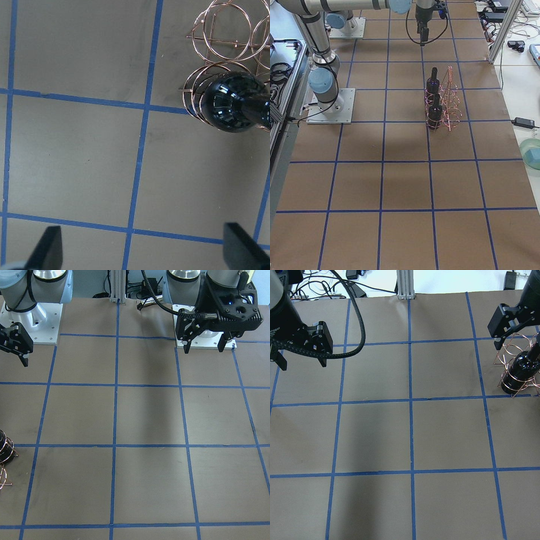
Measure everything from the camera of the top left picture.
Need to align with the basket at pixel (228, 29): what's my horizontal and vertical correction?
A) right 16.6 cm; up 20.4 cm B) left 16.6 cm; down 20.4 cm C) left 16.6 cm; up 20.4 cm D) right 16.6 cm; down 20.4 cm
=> A)
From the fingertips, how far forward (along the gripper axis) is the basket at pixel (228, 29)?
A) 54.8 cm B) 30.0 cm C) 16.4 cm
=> B)
